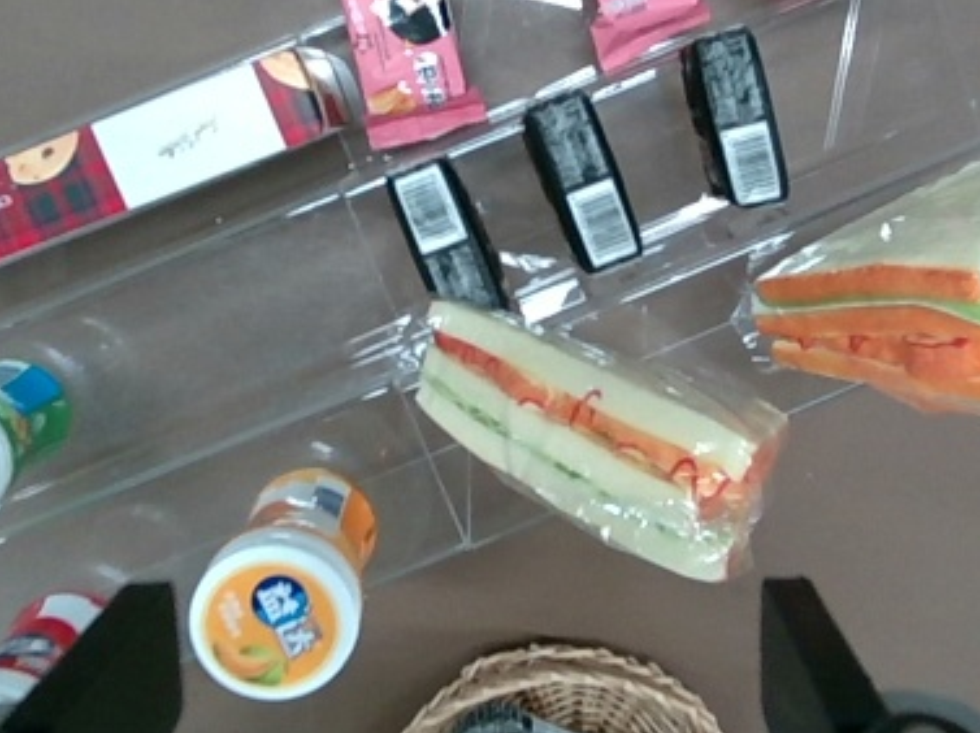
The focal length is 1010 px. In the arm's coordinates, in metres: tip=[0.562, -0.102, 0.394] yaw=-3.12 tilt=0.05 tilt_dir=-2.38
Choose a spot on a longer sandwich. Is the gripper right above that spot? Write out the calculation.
Longer sandwich: at (648, 458)
Going straight down, the gripper lands at: (495, 333)
Error right in the picture ≈ 0.049 m
Error up in the picture ≈ -0.032 m
Picture right, in the arm's axes = (cos(yaw), sin(yaw)) = (cos(-3.12), sin(-3.12)) = (-1.000, -0.022)
Picture up, in the arm's axes = (-sin(yaw), cos(yaw)) = (0.022, -1.000)
Move = error right · picture right + error up · picture up = 0.049 · (-1.000, -0.022) + (-0.032) · (0.022, -1.000) = (-0.050, 0.031) m
Goal = tip + move = (0.562, -0.102) + (-0.050, 0.031) = (0.512, -0.071) m
Distance to move = √((-0.050)² + 0.031²) = 0.059 m
Lined up (within 0.02 m)? 0.059 ≥ 0.02, so no
